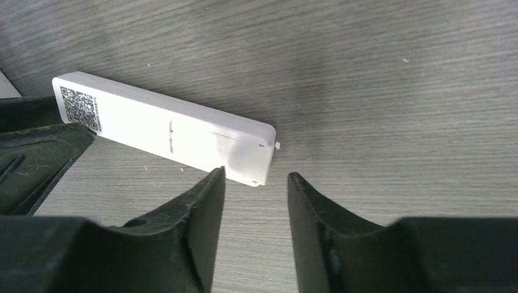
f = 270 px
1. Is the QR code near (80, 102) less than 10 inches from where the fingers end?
yes
